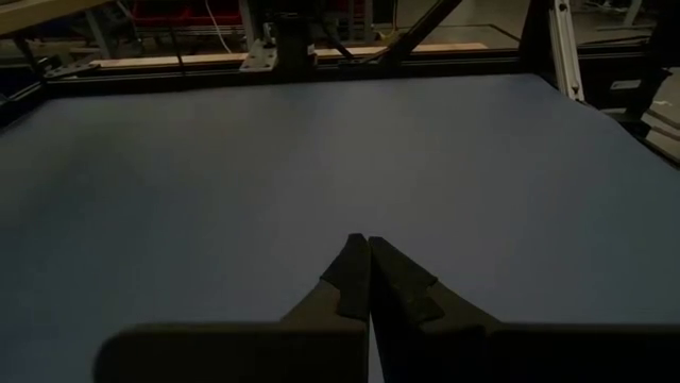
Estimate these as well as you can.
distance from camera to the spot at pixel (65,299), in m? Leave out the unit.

0.219

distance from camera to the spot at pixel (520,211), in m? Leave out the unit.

0.273

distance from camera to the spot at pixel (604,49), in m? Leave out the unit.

0.551

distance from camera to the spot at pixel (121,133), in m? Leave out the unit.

0.403

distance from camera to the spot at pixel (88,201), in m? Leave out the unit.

0.301

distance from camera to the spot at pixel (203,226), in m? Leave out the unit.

0.271

